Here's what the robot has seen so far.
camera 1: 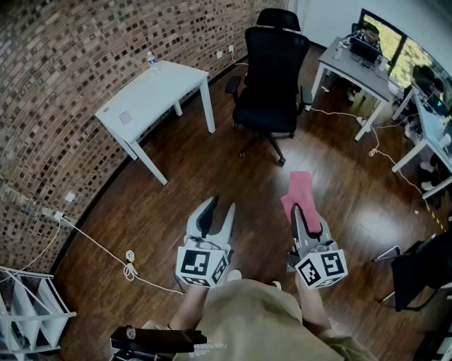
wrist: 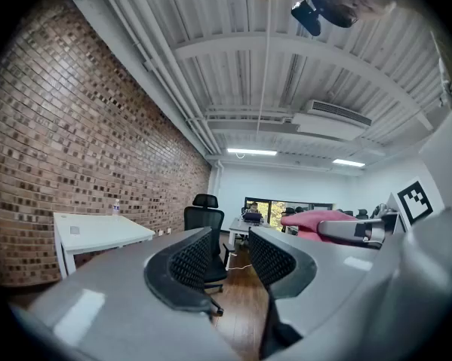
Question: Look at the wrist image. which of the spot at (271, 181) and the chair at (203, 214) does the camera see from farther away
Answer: The spot at (271, 181)

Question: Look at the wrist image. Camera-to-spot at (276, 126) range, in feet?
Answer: 6.6 feet

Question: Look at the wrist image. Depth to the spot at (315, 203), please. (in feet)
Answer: 10.8 feet

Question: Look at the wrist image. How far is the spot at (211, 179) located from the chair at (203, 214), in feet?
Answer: 8.5 feet

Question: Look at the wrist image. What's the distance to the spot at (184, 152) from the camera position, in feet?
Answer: 7.5 feet

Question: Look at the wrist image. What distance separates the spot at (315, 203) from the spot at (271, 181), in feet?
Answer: 5.8 feet

